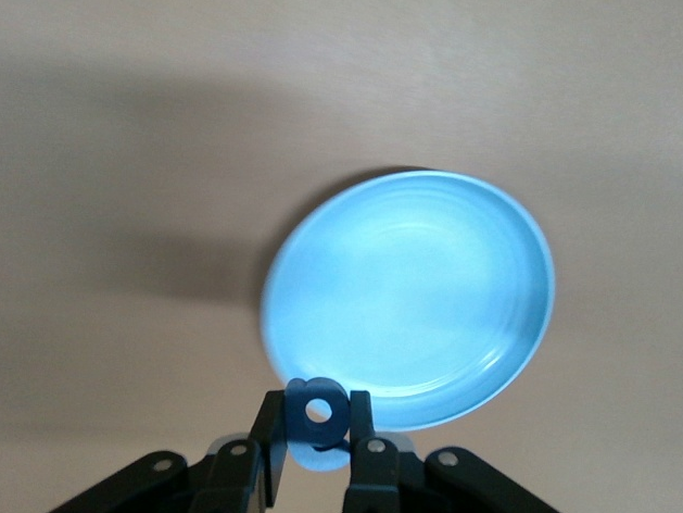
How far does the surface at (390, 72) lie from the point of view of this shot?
roughly 24.8 cm

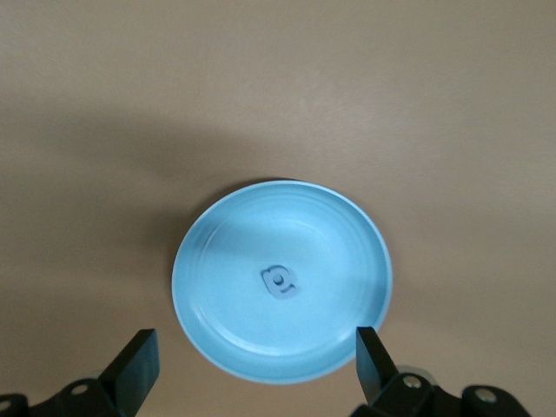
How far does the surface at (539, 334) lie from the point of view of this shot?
roughly 35.9 cm

